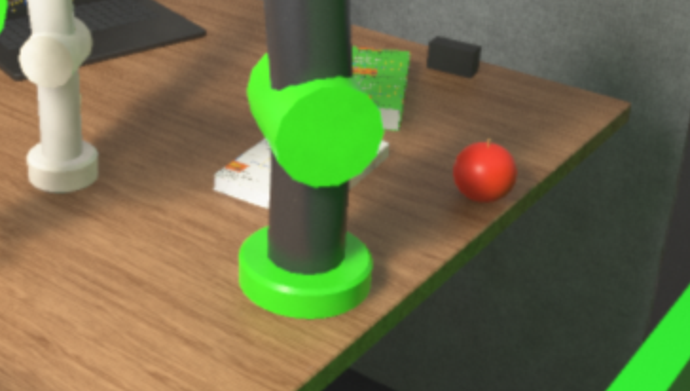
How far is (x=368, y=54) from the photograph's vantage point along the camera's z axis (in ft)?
5.322

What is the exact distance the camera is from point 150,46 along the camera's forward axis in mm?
1666

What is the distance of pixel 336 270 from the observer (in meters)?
1.124

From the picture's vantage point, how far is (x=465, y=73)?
1.641 m

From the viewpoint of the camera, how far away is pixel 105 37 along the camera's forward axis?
5.501 feet

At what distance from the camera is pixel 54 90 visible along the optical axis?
48.56 inches

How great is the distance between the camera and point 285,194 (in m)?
1.077

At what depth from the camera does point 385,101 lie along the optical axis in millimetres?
1484

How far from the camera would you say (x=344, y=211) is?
1.103m
